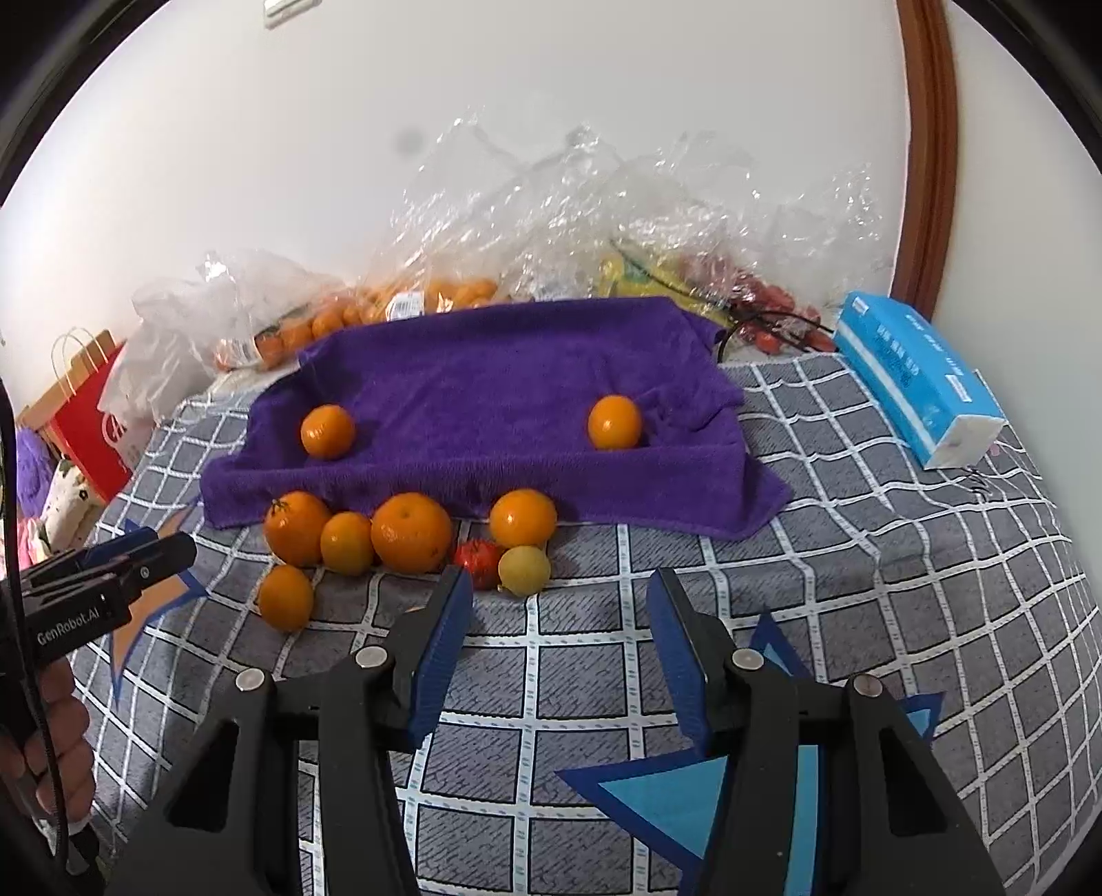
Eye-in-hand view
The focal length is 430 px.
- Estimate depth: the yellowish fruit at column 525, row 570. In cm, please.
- Its depth is about 19 centimetres.
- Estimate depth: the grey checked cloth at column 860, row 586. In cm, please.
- Its depth is about 16 centimetres.
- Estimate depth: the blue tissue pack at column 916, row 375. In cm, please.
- Its depth is about 22 centimetres.
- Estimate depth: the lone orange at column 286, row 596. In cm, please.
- Its depth is about 17 centimetres.
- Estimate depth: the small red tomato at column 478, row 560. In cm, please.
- Its depth is about 19 centimetres.
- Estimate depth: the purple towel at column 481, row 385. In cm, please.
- Its depth is about 33 centimetres.
